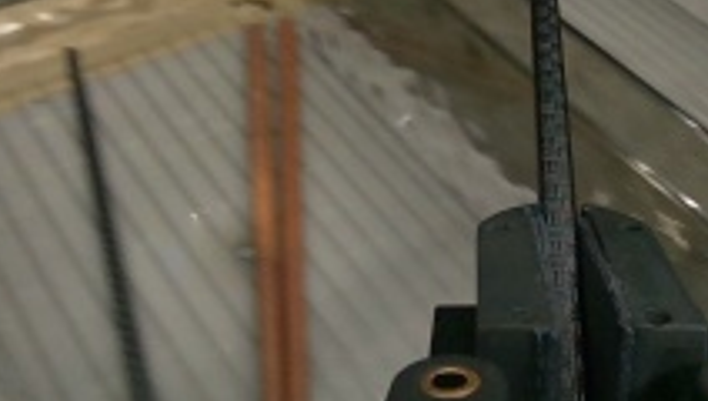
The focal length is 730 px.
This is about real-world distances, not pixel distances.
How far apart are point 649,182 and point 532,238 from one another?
0.371 ft

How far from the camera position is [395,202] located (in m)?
0.270

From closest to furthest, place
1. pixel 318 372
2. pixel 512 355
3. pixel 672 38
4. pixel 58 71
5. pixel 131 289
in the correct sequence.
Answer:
1. pixel 512 355
2. pixel 318 372
3. pixel 131 289
4. pixel 58 71
5. pixel 672 38

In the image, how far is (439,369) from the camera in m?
0.072

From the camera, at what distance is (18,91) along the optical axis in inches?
12.07

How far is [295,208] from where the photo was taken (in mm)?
266

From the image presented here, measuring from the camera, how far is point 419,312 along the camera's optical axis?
0.240 metres

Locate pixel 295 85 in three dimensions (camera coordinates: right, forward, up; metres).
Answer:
(-0.022, 0.306, 0.047)

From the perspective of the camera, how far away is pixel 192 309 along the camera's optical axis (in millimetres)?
244

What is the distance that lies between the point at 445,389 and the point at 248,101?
0.242 meters

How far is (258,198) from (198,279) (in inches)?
1.40

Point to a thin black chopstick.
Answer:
[546,71]

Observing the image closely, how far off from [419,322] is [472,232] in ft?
0.138

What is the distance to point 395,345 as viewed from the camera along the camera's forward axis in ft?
0.763

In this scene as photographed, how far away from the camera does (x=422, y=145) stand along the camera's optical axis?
282 mm

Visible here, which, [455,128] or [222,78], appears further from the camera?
[222,78]

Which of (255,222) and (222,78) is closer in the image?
(255,222)

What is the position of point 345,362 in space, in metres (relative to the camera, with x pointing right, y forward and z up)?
(-0.002, 0.230, -0.051)
